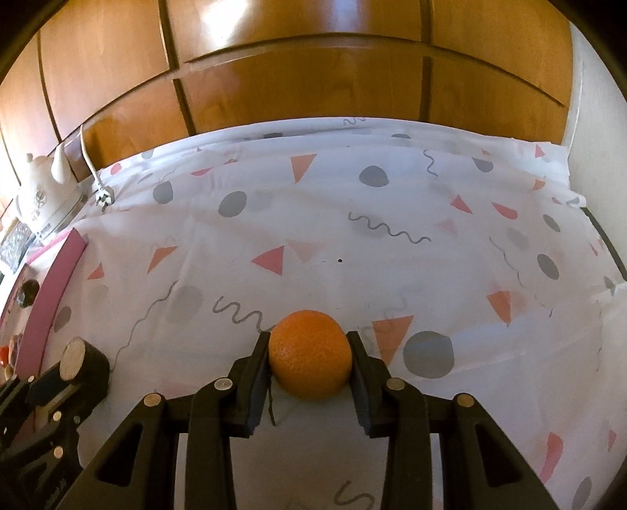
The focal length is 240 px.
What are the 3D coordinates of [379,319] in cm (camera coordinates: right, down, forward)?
(3.9, 2.5, 12.8)

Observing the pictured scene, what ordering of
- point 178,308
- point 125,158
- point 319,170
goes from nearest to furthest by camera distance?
point 178,308, point 319,170, point 125,158

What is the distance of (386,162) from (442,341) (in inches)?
6.91

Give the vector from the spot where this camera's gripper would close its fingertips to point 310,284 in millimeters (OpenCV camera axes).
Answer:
(0, -30, 19)

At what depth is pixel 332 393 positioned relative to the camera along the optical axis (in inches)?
3.54

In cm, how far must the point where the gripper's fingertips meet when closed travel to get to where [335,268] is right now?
5.0

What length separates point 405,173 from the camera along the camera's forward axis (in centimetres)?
21.1

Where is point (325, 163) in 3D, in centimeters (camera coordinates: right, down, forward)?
(1.6, -10.5, 21.3)

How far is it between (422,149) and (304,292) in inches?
7.52

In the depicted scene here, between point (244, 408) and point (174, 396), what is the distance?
2.69 inches

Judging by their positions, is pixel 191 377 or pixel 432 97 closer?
pixel 191 377

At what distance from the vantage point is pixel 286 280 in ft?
0.498

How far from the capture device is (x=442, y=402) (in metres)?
0.066

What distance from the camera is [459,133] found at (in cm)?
27.6

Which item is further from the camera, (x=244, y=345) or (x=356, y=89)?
(x=356, y=89)

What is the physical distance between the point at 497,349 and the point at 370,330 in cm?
8.2

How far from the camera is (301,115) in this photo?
0.307m

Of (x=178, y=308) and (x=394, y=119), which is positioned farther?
(x=394, y=119)

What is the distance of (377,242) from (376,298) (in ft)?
0.158

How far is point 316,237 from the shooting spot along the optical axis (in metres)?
0.174

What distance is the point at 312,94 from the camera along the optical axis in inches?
11.04

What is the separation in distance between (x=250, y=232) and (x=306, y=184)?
0.244 ft

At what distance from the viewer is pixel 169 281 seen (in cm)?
15.8

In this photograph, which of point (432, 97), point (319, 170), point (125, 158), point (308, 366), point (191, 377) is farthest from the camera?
point (125, 158)

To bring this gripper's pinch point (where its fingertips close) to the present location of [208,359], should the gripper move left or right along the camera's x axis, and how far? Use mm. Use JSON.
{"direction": "left", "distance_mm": 56}

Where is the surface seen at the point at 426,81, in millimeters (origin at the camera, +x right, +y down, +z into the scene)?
(176, -287, 242)

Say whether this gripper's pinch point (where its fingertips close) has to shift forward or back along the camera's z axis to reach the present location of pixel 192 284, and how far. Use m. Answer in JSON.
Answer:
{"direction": "forward", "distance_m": 0.026}
